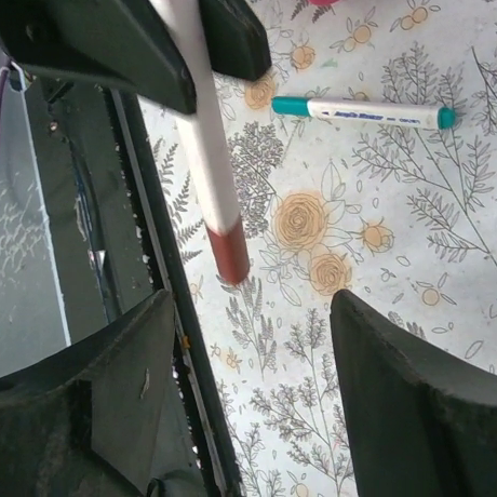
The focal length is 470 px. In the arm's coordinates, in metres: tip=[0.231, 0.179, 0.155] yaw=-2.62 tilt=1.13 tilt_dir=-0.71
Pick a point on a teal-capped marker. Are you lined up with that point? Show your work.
Teal-capped marker: pixel (432, 118)
Going straight down, the gripper lands at: (404, 306)
Error right in the picture ≈ 0.026 m
Error up in the picture ≈ 0.103 m
Picture right, in the arm's axes = (cos(yaw), sin(yaw)) = (cos(-2.62), sin(-2.62)) = (-0.867, -0.498)
Picture up, in the arm's axes = (-sin(yaw), cos(yaw)) = (0.498, -0.867)
Move = error right * picture right + error up * picture up = 0.026 * (-0.867, -0.498) + 0.103 * (0.498, -0.867) = (0.029, -0.102) m
New position = tip + move = (0.231, 0.179) + (0.029, -0.102) = (0.260, 0.077) m
Distance to move = sqrt(0.029^2 + (-0.102)^2) = 0.106 m
Lined up (within 0.02 m)? 0.106 >= 0.02, so no
